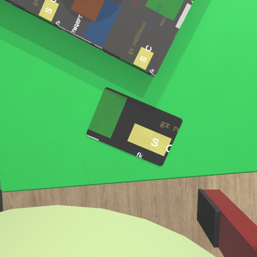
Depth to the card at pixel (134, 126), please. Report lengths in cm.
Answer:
I'd estimate 27.3 cm.
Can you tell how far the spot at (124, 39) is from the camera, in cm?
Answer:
It's roughly 24.7 cm from the lens.
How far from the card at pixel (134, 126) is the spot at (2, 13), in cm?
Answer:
17.0 cm or so.
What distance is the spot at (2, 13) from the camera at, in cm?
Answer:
Depth: 26.0 cm.
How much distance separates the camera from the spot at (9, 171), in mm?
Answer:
Roughly 281 mm from the viewpoint.
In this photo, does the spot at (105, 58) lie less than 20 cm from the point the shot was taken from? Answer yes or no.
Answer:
no
